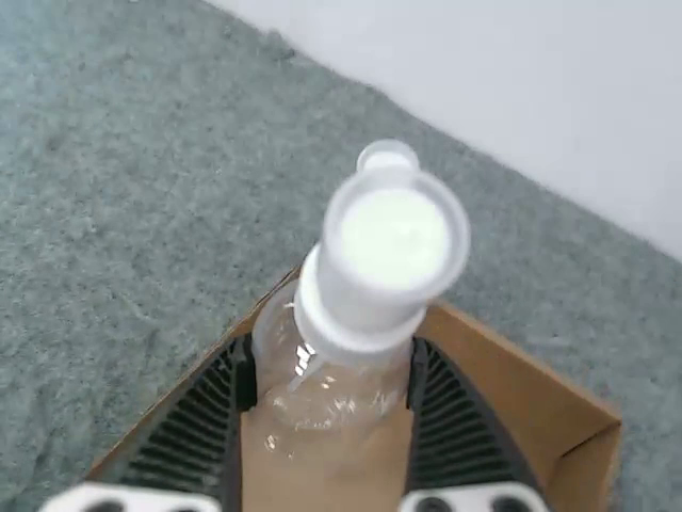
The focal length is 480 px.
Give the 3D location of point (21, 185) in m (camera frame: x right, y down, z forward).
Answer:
(-0.207, -0.045, 0.302)

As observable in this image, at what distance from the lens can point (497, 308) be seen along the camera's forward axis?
30.1 cm

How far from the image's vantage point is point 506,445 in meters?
0.088

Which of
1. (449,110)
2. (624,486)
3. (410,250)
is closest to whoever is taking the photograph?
(410,250)

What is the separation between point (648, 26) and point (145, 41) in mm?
373

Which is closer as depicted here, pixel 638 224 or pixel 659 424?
pixel 659 424

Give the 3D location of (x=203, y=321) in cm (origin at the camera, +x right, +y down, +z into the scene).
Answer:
(-8.2, 3.5, 26.4)

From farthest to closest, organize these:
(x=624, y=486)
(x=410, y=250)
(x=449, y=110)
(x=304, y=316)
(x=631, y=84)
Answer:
(x=449, y=110) → (x=631, y=84) → (x=624, y=486) → (x=304, y=316) → (x=410, y=250)

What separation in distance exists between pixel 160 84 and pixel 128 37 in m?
0.070

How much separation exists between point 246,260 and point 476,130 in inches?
8.20

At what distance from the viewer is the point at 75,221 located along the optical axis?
29.1cm

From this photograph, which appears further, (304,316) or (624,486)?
(624,486)

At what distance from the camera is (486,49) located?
13.15 inches

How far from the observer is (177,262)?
28.3 centimetres

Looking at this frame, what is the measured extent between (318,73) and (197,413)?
1.216ft

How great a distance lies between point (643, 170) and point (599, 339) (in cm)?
12.6

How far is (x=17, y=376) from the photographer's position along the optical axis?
0.233 m

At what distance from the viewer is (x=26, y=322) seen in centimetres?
25.0

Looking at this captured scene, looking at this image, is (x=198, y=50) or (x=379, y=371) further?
(x=198, y=50)

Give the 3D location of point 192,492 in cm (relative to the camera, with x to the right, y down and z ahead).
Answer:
(-2.6, 3.8, 7.8)

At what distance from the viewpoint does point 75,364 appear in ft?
0.789

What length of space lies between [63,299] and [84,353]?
37 millimetres

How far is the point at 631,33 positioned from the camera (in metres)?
0.286
